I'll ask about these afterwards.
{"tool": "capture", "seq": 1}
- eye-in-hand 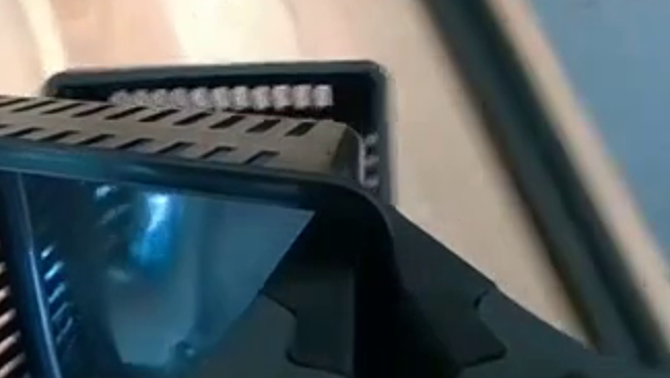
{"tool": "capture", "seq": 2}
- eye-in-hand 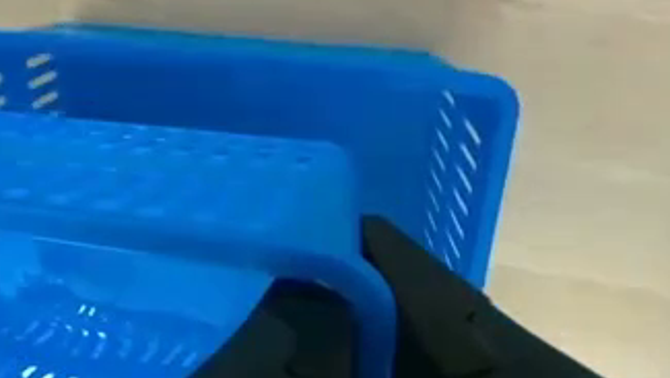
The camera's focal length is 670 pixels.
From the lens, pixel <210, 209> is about 3.2 inches away.
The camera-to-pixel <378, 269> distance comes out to 3.3 inches.
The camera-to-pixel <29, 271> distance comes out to 6.5 inches.
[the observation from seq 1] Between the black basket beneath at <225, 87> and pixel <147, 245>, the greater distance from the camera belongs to the black basket beneath at <225, 87>.
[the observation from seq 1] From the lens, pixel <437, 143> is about 9.9 inches away.
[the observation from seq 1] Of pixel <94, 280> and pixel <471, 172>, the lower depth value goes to pixel <94, 280>.
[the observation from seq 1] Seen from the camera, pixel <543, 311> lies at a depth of 9.4 inches.
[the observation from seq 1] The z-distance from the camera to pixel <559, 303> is 9.4 inches.
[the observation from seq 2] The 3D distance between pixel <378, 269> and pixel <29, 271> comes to 4.6 inches.
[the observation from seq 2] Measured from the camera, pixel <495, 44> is 8.1 inches away.
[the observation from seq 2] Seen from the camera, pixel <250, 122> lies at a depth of 8.5 inches.
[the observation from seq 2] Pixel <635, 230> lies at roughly 9.1 inches from the camera.
